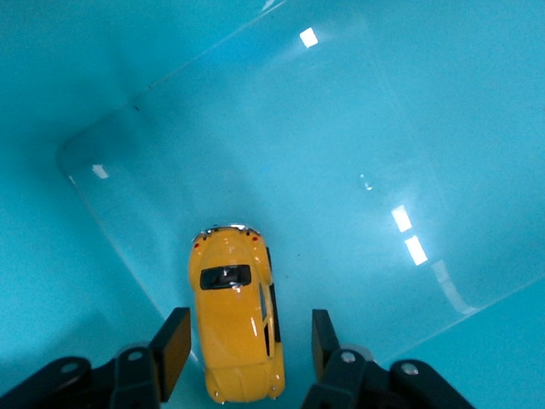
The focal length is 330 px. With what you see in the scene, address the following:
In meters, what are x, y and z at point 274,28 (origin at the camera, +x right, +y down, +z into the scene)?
(0.000, -0.097, 0.180)

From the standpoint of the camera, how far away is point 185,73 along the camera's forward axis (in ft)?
0.60

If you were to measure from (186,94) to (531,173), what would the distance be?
0.21 m

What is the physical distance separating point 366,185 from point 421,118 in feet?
0.16

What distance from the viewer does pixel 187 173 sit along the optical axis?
0.627ft

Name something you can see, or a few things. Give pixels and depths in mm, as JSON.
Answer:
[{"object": "bin floor", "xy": [383, 128], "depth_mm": 189}, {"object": "car", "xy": [236, 316], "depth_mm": 167}]

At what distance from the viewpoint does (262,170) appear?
19.1 centimetres

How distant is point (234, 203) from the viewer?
19.4 centimetres

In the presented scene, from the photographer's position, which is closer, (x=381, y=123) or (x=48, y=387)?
(x=48, y=387)

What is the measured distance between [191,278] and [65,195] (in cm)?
8.6

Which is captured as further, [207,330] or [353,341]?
[353,341]

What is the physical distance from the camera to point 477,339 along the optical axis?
189mm

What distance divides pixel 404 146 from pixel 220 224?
11.7 cm

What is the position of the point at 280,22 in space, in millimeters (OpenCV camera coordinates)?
(3, -100, 179)

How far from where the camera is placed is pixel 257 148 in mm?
190

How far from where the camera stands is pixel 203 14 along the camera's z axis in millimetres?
154

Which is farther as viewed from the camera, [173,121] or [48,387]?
[173,121]

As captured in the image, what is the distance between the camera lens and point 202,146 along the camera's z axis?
0.19 meters
